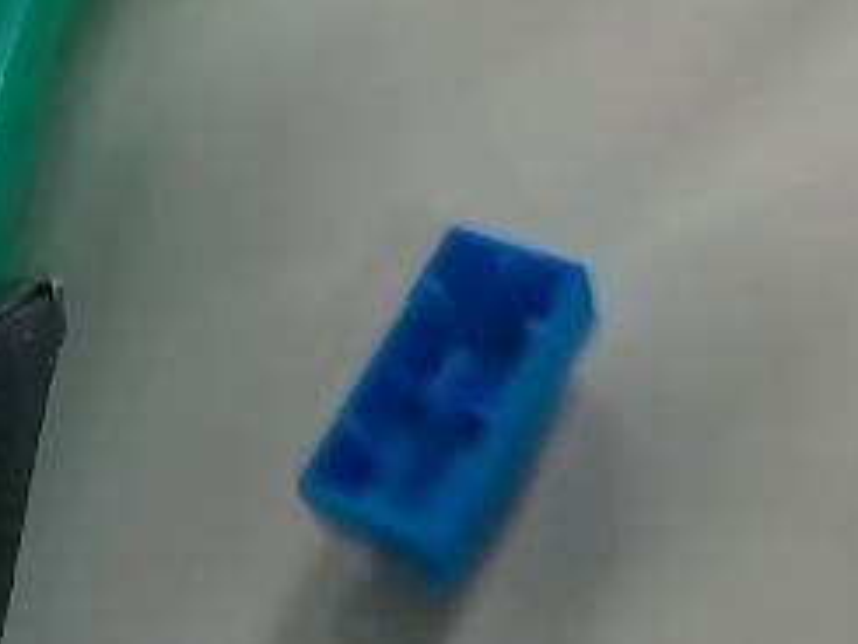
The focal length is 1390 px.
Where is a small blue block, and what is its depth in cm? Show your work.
Location: (432, 446)
Opposite edges: (374, 548), (537, 254)
Size in pixels = √((537 - 374)² + (548 - 254)²) = 336 px
Physical size ≈ 3.5 cm
Distance from the camera = focal length · physical size / size in pixels = 1390 · 3.5 / 336 = 14.5 cm
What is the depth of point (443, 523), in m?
0.134
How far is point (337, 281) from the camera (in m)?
0.167
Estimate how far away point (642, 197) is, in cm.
16.2
